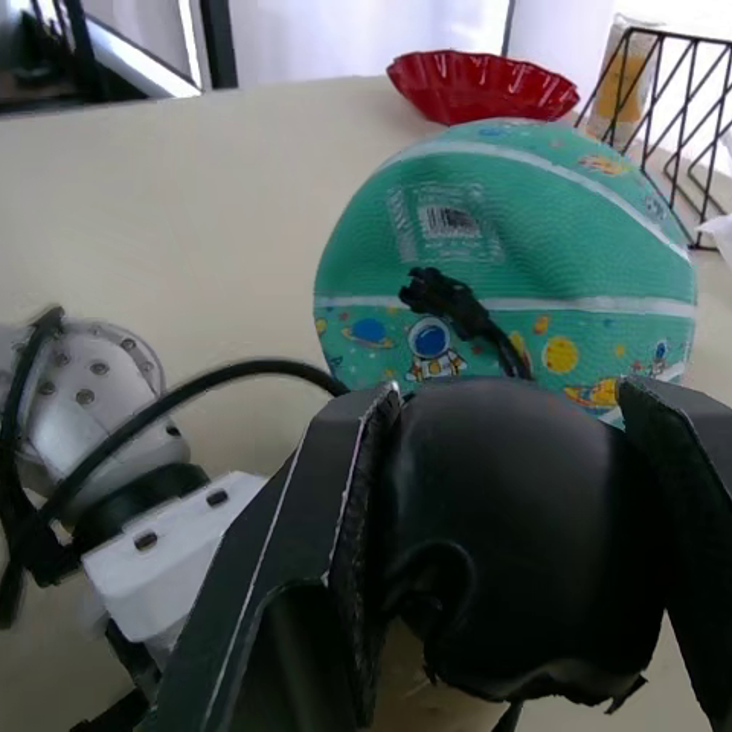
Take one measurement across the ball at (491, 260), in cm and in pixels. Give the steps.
Physical size ≈ 15.7 cm
Edges: (330, 239), (694, 288)
Apparent size = sqrt((694 - 330)^2 + (288 - 239)^2) = 367 px
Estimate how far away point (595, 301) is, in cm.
21.1
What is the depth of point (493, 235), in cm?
23.7
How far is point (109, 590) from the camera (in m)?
0.148
